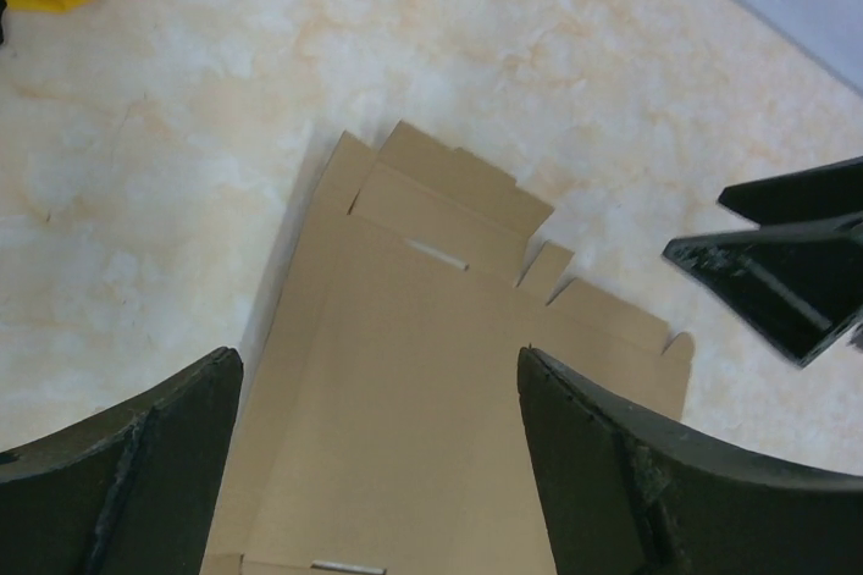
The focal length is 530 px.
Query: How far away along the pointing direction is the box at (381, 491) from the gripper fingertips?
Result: 3.2 centimetres
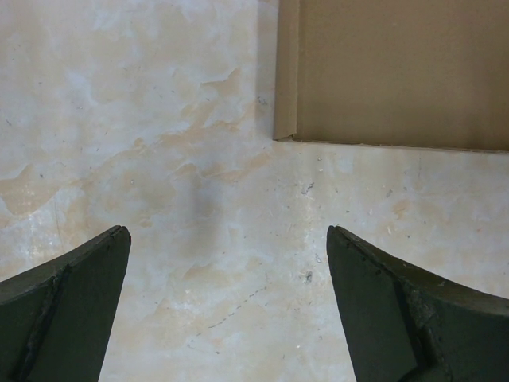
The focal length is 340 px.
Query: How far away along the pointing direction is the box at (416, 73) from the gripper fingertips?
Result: 14.2 centimetres
